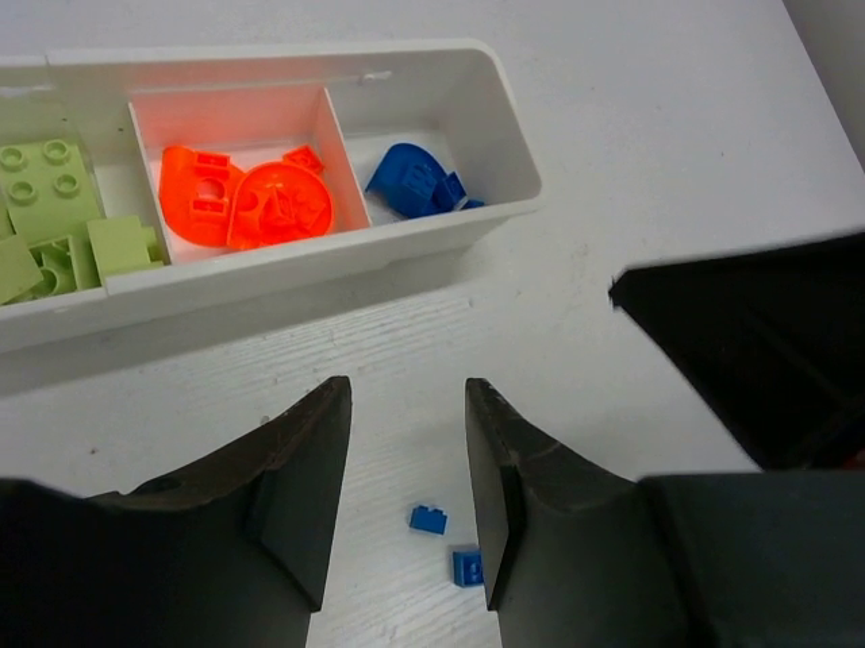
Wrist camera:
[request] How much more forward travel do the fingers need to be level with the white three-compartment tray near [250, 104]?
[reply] about 16 cm
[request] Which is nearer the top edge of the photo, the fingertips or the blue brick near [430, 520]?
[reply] the fingertips
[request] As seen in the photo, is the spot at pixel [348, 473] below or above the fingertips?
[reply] below
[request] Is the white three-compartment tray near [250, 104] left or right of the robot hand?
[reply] left
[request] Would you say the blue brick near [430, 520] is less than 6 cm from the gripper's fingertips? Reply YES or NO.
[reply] NO
